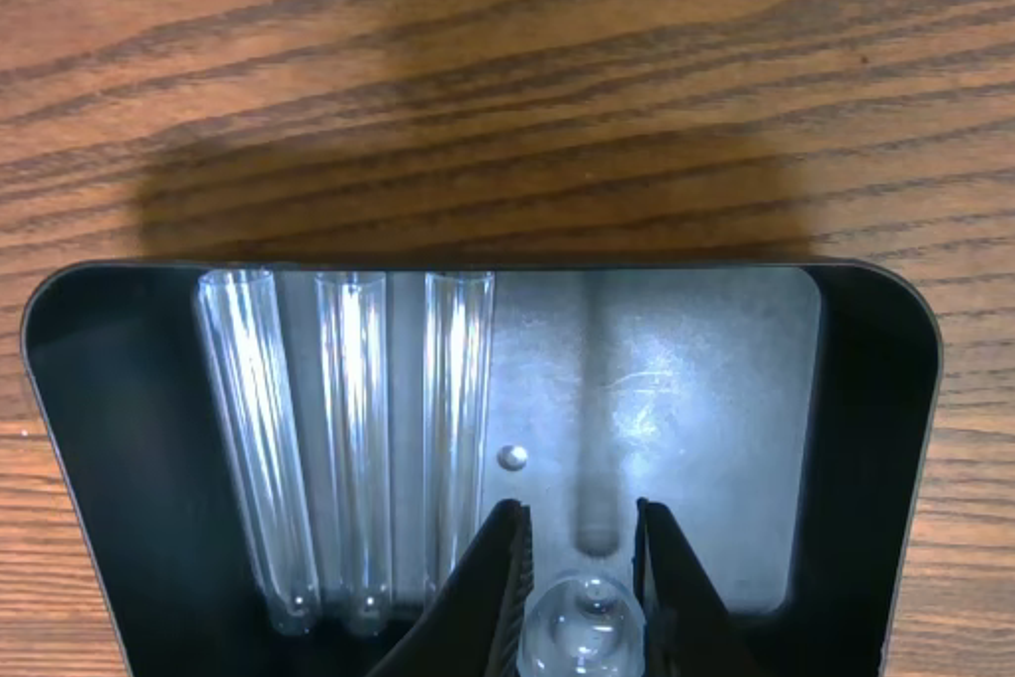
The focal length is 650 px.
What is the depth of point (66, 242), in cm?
17.1
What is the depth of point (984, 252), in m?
0.16
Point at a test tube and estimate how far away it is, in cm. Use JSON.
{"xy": [236, 291], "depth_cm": 17.0}
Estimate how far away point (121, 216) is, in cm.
16.8
